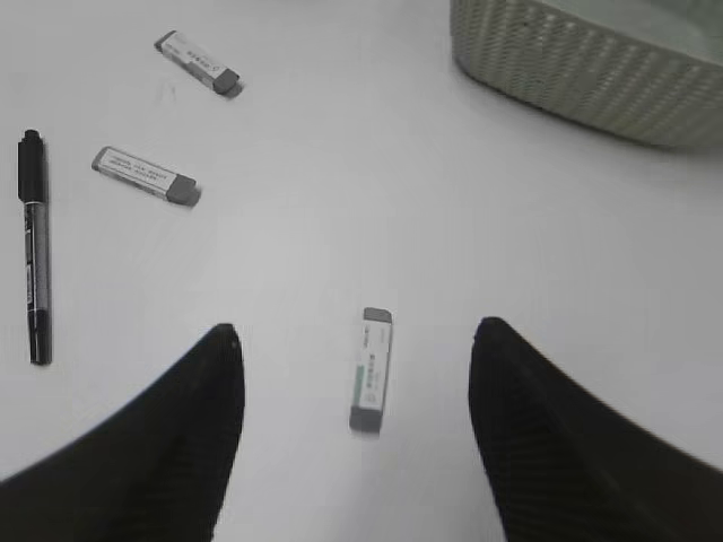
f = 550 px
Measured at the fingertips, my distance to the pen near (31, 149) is 0.279 m.
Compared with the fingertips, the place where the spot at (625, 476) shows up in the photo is lower.
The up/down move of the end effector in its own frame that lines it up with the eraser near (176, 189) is 0.025 m down.
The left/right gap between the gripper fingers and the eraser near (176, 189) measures 0.098 m left.
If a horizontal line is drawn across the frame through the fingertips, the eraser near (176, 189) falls above it.
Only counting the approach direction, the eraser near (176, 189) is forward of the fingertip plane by 0.203 m.
